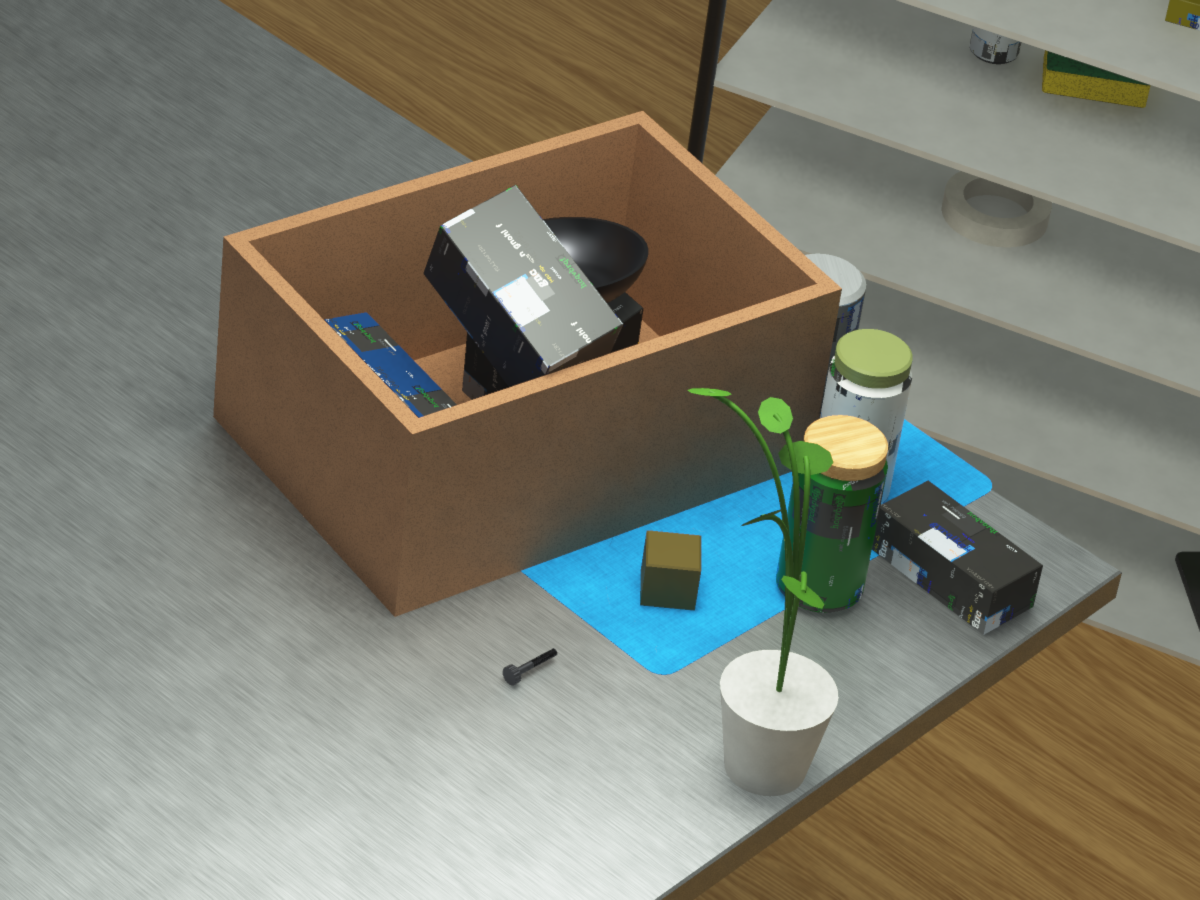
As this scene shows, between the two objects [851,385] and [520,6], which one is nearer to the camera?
[851,385]

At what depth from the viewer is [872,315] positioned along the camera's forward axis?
4286 millimetres

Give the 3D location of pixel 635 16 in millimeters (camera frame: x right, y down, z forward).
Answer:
(46, -563, 5041)

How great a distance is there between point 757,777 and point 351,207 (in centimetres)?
54.8

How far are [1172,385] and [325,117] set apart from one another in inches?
42.61

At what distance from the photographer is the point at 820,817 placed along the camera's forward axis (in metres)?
3.910

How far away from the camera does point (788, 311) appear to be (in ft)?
9.414

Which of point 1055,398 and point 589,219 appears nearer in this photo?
point 589,219

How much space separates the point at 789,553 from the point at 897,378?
0.324 meters

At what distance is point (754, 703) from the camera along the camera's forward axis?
2667 mm

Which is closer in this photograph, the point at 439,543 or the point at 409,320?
the point at 439,543

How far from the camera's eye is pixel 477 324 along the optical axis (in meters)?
2.823

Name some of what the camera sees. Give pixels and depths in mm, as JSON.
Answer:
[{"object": "bolt", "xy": [516, 672], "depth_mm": 2757}, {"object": "box", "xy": [956, 557], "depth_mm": 2862}]

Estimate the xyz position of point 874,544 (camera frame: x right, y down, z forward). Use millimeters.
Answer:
(206, 71, 2919)

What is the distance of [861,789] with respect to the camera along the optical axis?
3.948 m

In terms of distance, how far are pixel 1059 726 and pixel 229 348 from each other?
142.4cm

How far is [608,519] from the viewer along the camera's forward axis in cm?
288.8

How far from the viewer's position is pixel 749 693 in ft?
8.774
